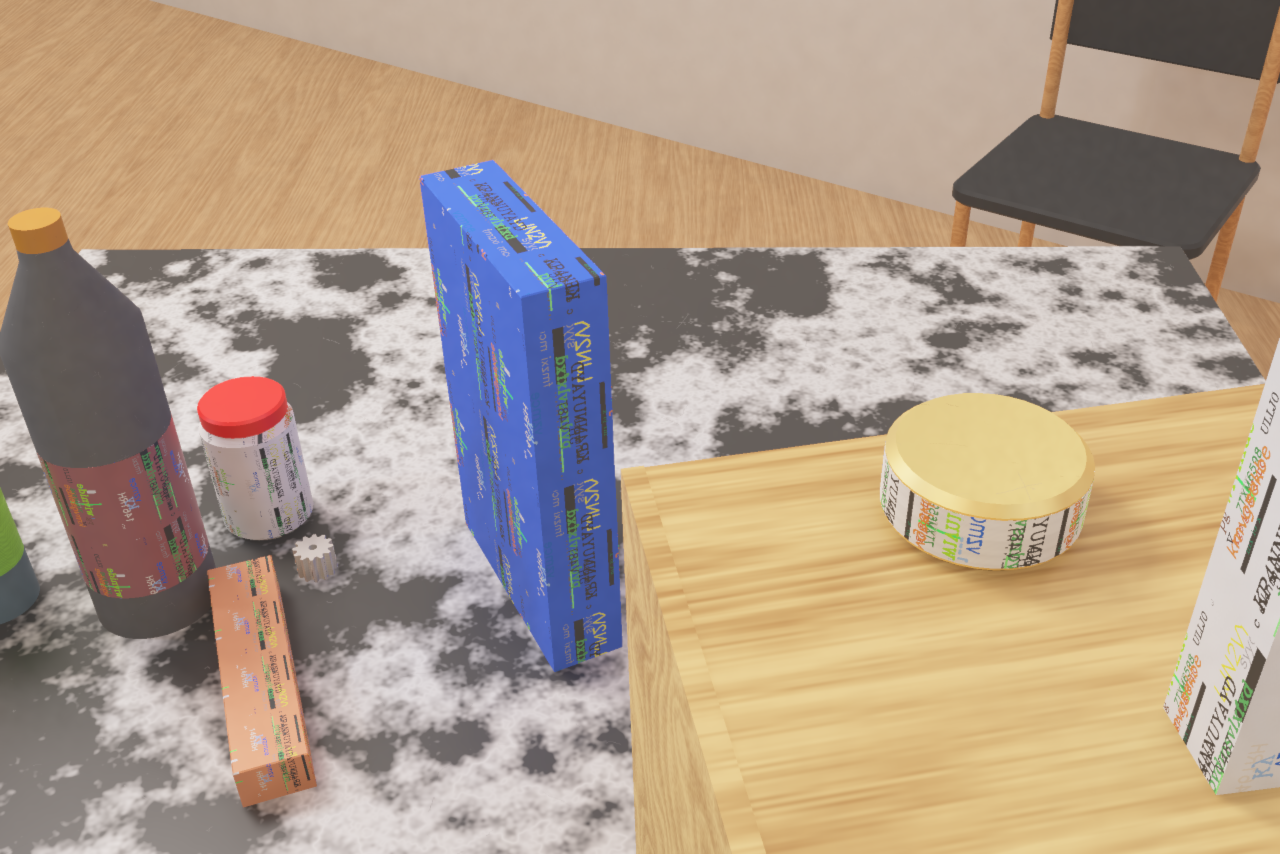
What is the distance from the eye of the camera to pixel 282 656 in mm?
862

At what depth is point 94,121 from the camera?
150.52 inches

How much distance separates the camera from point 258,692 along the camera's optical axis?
0.837 meters

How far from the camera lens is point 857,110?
3217 mm

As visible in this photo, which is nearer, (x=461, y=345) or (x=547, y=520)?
(x=547, y=520)

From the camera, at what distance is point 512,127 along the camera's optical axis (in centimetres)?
371.4

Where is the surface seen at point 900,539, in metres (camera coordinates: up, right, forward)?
(-0.047, 0.109, 0.541)

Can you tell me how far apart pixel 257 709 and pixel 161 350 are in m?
0.531

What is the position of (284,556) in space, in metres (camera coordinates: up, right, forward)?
(-0.100, -0.274, 0.993)

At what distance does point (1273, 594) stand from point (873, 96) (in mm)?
2941

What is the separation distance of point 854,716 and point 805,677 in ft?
0.081

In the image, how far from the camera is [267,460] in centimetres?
96.3

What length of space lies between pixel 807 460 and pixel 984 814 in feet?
0.650

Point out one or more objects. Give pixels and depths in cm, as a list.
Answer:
- can [986,481]: 51.5 cm
- box [529,405]: 75.8 cm

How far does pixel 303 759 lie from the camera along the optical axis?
2.614ft

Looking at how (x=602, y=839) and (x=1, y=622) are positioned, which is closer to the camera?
(x=602, y=839)

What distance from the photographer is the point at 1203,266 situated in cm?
289.1

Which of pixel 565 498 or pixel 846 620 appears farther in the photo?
pixel 565 498
